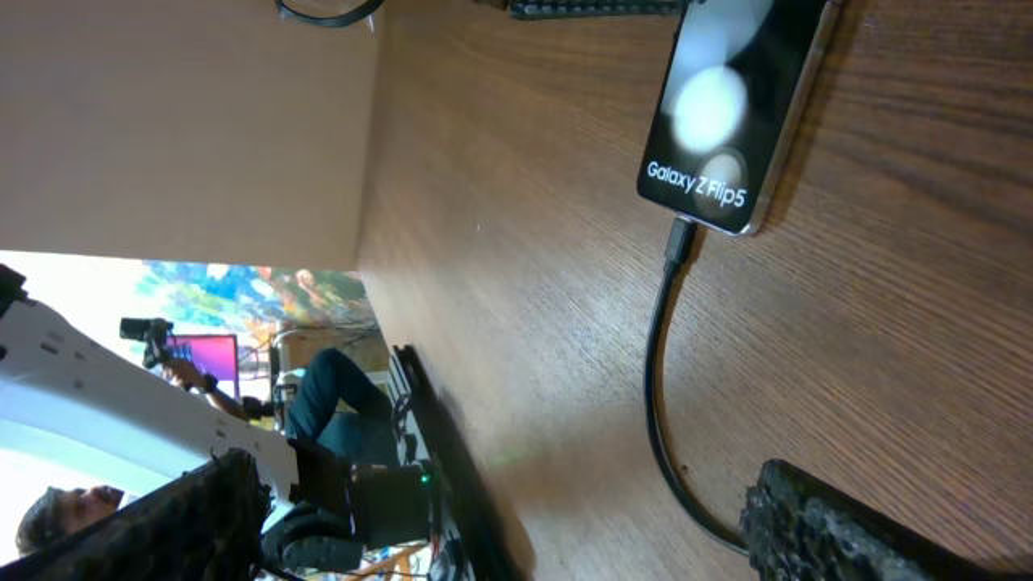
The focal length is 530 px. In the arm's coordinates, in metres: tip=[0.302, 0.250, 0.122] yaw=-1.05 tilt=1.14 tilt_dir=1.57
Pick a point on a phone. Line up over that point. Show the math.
Phone: pixel (751, 42)
Going straight down, the gripper lands at: (903, 415)
Error right in the image: about -0.046 m
Error up in the image: about 0.135 m
Image right, in the arm's axes = (cos(yaw), sin(yaw)) = (cos(-1.05), sin(-1.05)) = (0.498, -0.867)
Image up, in the arm's axes = (-sin(yaw), cos(yaw)) = (0.867, 0.498)
Move = error right * image right + error up * image up = -0.046 * (0.498, -0.867) + 0.135 * (0.867, 0.498) = (0.094, 0.107) m
Target = tip + move = (0.302, 0.250) + (0.094, 0.107) = (0.396, 0.357) m
Distance to move = sqrt(0.094^2 + 0.107^2) = 0.142 m
Already lined up (within 0.02 m)? 0.142 >= 0.02, so no
